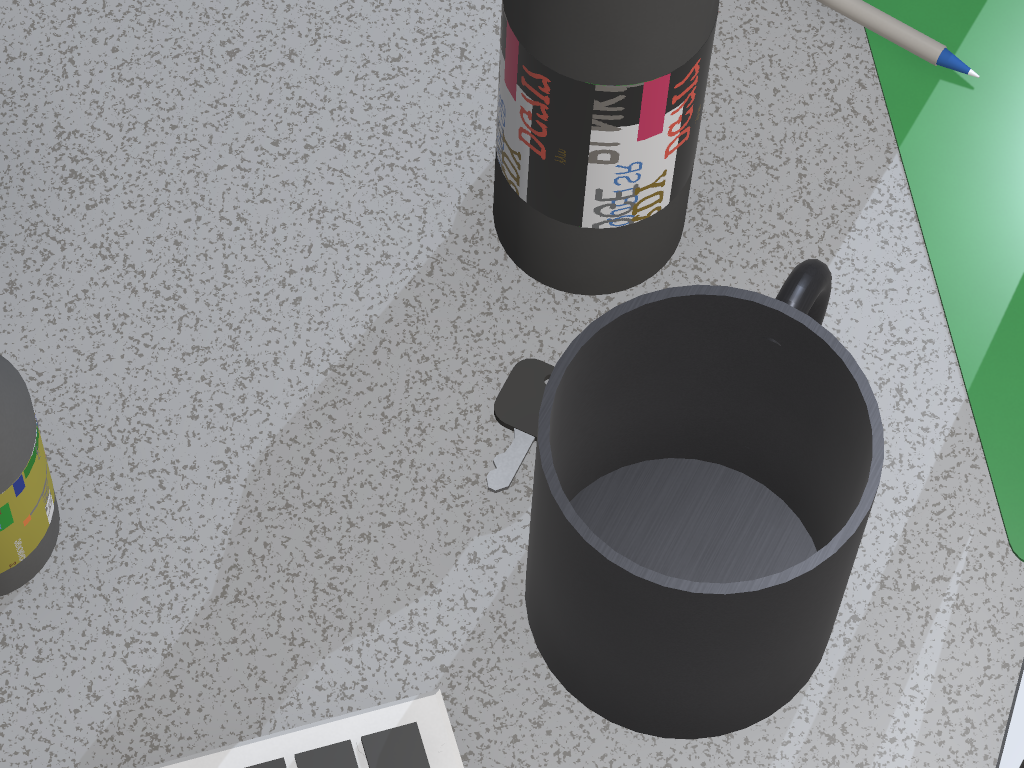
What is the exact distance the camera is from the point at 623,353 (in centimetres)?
78.8

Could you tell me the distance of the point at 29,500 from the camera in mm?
803

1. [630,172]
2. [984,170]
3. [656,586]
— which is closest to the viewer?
[656,586]

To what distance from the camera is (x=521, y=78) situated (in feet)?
2.639

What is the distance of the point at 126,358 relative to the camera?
2.861 feet

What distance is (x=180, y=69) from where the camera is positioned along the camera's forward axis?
92.2cm

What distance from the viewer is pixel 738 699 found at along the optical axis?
798 millimetres

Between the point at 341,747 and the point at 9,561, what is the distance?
110 mm

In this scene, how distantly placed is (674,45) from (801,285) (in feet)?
0.243

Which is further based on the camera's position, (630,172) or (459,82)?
(459,82)

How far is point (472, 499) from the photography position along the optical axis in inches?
33.59

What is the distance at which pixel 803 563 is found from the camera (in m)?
0.734

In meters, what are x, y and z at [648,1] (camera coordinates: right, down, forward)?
(0.036, -0.101, 0.759)

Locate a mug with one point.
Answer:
(699, 492)

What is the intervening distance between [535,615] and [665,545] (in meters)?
0.049

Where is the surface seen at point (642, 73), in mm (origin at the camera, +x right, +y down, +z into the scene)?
(35, -84, 782)

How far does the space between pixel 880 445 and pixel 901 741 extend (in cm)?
11.2
